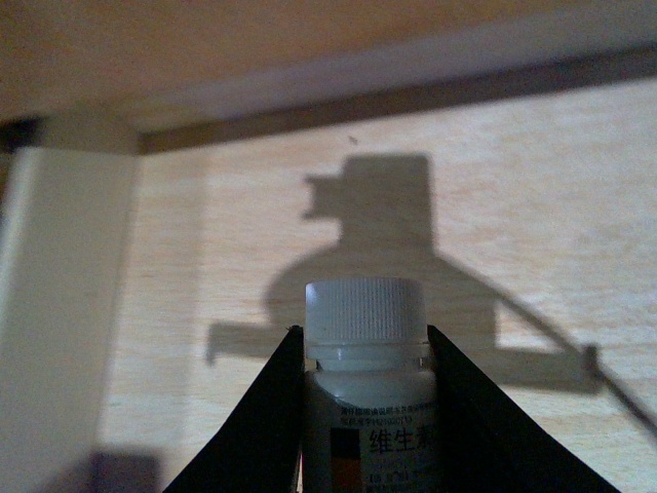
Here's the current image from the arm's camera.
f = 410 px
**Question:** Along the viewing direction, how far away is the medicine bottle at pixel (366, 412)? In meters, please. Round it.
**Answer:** 0.08 m

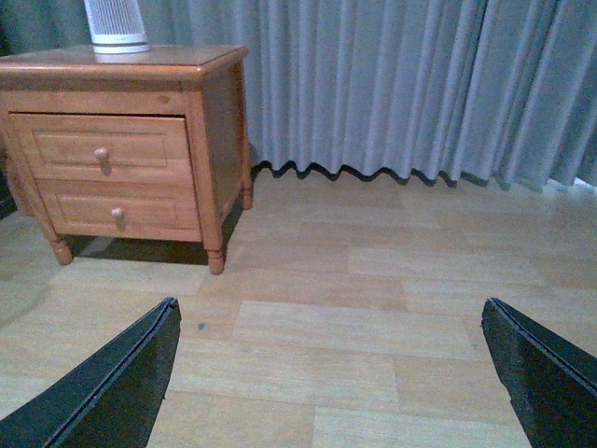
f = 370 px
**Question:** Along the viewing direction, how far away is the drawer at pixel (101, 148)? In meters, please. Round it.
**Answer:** 0.77 m

